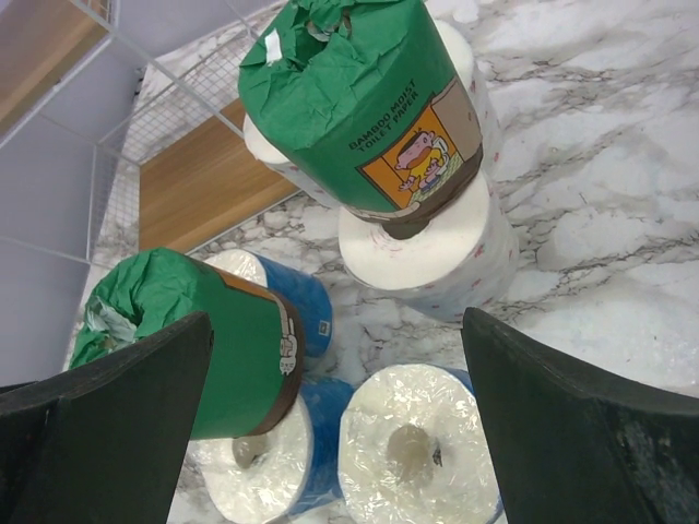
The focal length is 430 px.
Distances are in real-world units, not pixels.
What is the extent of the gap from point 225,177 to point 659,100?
470mm

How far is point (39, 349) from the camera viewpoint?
680 mm

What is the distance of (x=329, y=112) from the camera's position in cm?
19.3

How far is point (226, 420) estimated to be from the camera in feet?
0.881

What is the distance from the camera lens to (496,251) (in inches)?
11.72

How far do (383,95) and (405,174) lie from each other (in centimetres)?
5.4

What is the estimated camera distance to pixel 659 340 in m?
0.299

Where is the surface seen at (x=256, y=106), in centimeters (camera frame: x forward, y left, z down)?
(22.2, 5.0, -8.2)

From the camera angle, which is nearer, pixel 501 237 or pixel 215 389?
pixel 215 389

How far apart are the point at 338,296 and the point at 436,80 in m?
0.269

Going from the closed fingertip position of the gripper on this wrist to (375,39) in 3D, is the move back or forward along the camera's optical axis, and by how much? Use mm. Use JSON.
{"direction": "forward", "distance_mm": 41}

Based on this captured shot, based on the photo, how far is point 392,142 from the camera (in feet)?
0.697

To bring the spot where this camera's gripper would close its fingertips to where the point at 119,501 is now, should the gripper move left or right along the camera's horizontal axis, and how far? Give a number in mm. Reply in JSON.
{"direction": "left", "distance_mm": 43}

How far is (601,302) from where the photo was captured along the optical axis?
0.322m

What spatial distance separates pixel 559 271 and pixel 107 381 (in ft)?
1.104

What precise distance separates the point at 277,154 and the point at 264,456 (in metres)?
0.244

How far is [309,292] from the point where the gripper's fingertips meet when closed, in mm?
267

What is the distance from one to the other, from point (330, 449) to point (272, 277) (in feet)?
0.476

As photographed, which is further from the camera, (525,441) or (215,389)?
(215,389)

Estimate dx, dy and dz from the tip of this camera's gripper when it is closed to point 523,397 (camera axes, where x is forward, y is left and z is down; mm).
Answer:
(-54, -44, 10)

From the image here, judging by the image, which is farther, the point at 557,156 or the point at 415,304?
the point at 557,156

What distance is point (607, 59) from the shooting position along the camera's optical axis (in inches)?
14.52

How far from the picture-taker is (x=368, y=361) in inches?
15.97

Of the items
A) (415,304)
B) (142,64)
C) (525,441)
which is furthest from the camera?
(142,64)

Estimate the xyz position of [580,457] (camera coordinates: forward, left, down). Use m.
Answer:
(0.072, -0.039, 0.033)

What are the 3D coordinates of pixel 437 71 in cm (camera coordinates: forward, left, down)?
(20.9, -4.2, -9.4)

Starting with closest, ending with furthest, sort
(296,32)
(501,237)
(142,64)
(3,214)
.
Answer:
(296,32) → (501,237) → (3,214) → (142,64)
